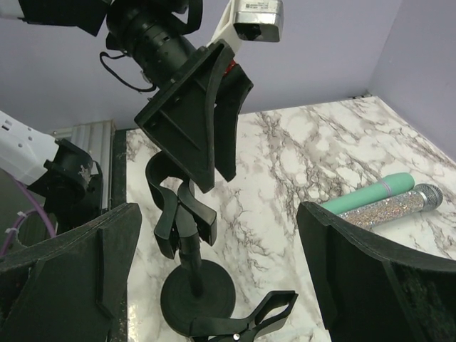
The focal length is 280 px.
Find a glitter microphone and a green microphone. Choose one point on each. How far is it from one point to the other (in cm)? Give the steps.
Glitter microphone: pixel (425, 197), depth ≈ 49.7 cm
Green microphone: pixel (395, 184), depth ≈ 52.0 cm
Gap across the image ≈ 4.7 cm
Depth gap = 52.0 − 49.7 = 2.3 cm
Straight-line distance = √(gap across the image² + depth gap²) = √(4.7² + 2.3²) = 5.2 cm
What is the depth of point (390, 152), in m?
0.64
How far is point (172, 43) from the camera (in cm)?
26.7
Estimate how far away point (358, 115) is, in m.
0.74
